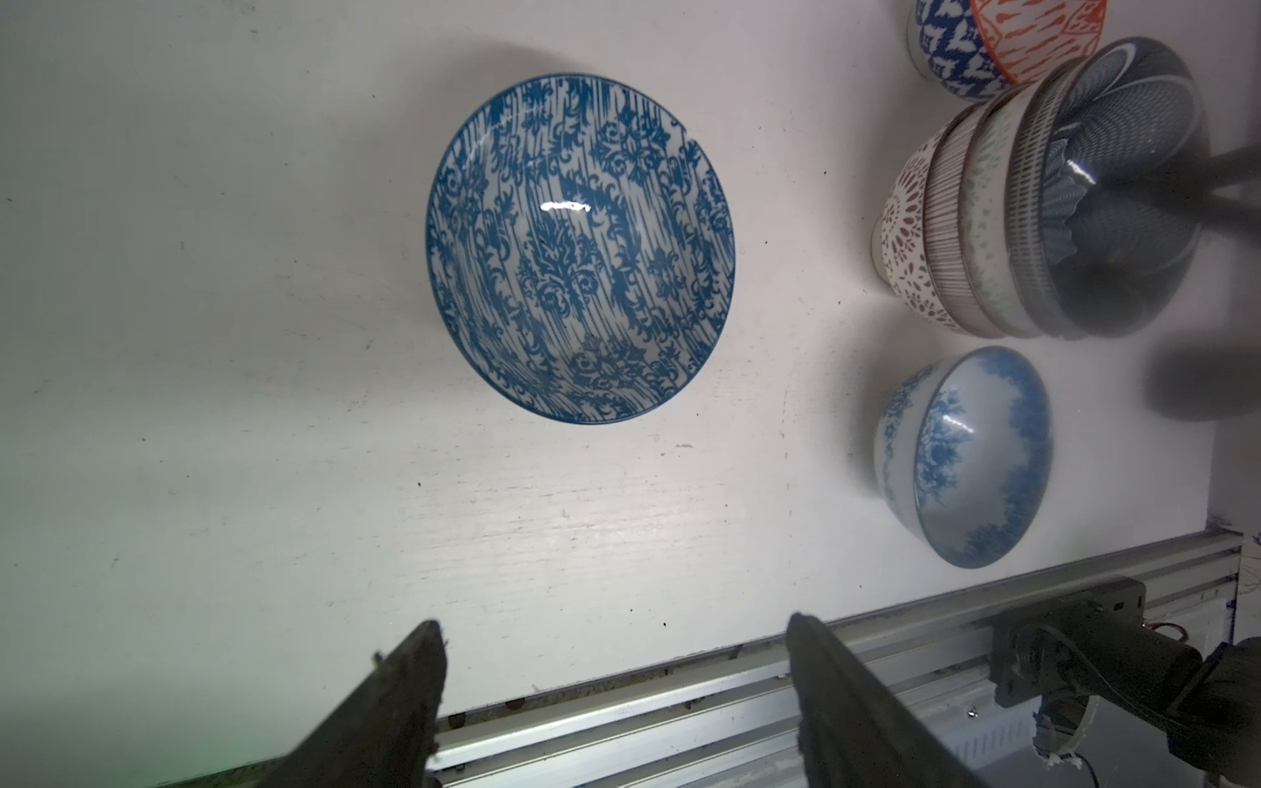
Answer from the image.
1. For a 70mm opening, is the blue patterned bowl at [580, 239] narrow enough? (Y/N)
N
